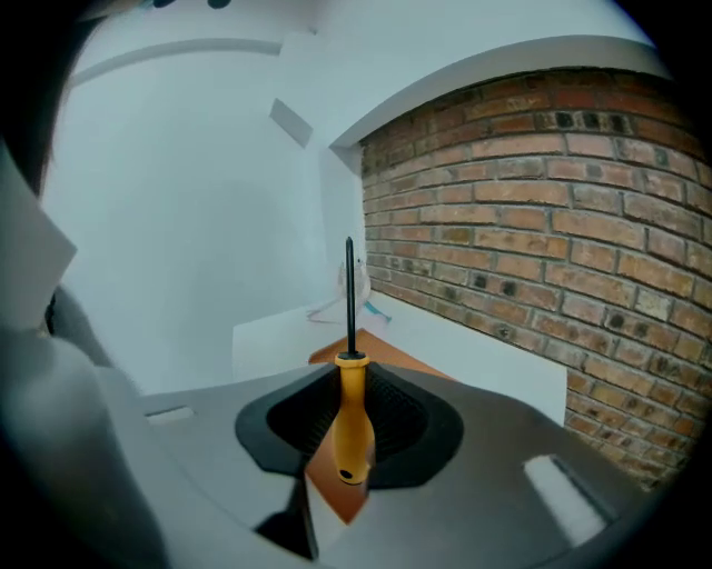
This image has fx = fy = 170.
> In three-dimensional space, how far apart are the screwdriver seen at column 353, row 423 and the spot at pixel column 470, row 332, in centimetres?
They're about 47.5 cm apart.
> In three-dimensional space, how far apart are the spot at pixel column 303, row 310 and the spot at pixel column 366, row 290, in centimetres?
They're about 26.7 cm apart.
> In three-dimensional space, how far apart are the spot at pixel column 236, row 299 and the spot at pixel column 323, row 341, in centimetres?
They're about 42.3 cm apart.
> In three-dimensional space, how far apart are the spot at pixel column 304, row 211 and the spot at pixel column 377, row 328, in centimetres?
They're about 56.4 cm apart.
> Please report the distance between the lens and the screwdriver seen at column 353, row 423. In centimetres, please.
Its depth is about 9.5 cm.
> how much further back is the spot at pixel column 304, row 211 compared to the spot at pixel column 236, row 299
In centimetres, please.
The gap is 9.4 cm.
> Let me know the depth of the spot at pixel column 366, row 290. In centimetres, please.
The camera is 69.1 cm from the spot at pixel column 366, row 290.
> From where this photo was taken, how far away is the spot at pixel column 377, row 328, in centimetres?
About 49.0 cm.
